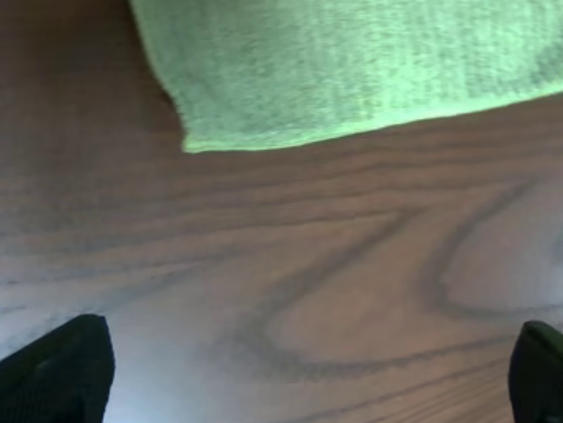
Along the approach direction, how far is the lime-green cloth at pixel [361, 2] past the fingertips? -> 0.171 m
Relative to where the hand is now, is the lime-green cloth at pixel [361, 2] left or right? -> right
